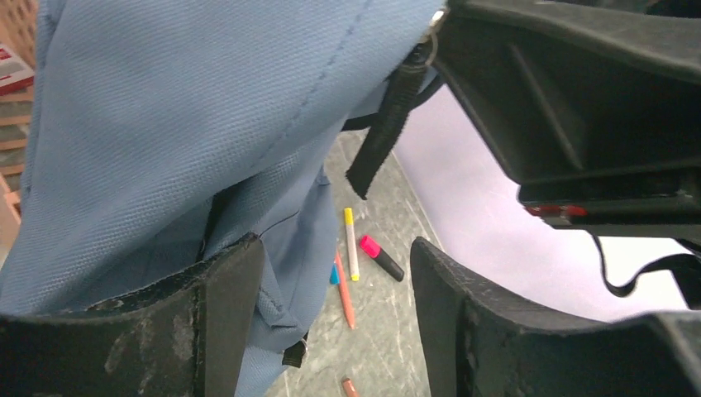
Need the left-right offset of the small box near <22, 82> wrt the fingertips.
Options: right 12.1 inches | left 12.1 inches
left 12.1 inches
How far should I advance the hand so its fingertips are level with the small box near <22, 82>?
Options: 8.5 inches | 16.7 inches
8.5 inches
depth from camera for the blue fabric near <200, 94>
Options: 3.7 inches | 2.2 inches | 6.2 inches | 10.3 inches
3.7 inches
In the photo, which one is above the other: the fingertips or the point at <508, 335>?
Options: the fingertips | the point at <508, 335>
the fingertips
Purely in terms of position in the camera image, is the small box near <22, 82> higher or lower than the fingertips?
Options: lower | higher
higher
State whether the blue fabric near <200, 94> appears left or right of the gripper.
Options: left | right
left
